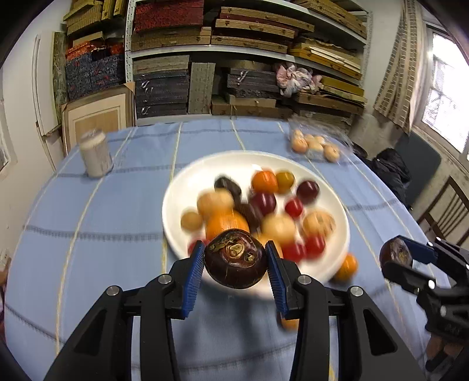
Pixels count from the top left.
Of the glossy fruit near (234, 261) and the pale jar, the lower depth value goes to the glossy fruit.
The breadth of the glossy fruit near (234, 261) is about 4 centimetres.
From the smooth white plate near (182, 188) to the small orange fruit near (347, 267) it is 24 centimetres.
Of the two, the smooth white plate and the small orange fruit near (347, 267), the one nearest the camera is the small orange fruit.
